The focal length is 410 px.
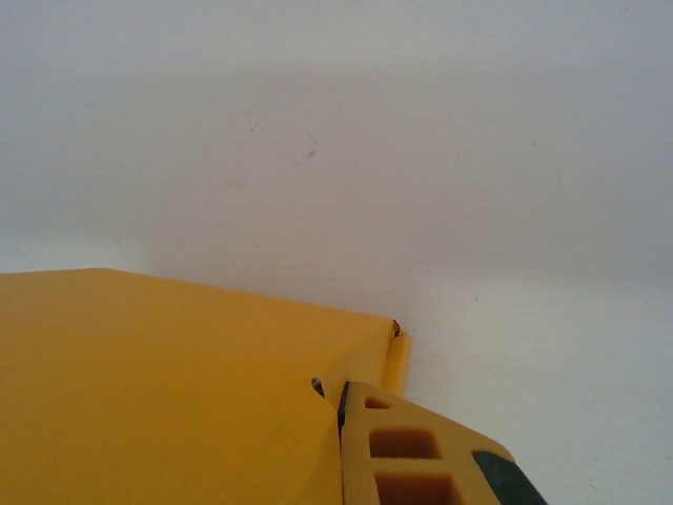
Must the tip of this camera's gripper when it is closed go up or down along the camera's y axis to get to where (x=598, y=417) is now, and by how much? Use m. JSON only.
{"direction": "down", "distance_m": 0.038}

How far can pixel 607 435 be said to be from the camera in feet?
0.584

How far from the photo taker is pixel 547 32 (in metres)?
0.216

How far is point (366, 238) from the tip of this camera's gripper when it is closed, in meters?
0.125

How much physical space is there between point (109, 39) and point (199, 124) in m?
0.093

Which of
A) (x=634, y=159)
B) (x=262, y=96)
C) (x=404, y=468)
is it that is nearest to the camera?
(x=404, y=468)

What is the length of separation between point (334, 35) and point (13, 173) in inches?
8.45

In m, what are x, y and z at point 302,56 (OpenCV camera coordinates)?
(-0.021, -0.113, 0.236)

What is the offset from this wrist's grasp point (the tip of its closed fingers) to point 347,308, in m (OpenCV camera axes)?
(0.003, -0.007, 0.112)

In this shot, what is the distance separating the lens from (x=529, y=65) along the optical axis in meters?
0.214

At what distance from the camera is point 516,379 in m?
0.188

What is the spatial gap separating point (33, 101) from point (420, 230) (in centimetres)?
25.7

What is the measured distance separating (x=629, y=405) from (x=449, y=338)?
8.1cm

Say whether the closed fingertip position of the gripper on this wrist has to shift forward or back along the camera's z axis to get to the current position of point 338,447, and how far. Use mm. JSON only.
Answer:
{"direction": "back", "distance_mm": 26}

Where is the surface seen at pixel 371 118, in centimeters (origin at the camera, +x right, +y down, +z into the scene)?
(1.8, -7.2, 22.2)

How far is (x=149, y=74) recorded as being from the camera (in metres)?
0.250

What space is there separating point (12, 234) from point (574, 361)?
315mm

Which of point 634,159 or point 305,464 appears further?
point 634,159

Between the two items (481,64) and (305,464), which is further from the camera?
(481,64)

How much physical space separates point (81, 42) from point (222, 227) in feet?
0.541

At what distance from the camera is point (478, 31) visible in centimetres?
22.2

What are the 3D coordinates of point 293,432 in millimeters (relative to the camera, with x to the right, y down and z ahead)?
(-8, 31, 71)

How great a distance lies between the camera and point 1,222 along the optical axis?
0.247 meters

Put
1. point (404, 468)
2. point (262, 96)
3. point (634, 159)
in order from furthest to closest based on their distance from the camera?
point (262, 96) → point (634, 159) → point (404, 468)

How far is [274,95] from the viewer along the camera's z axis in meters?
0.234

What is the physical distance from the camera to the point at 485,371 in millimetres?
191
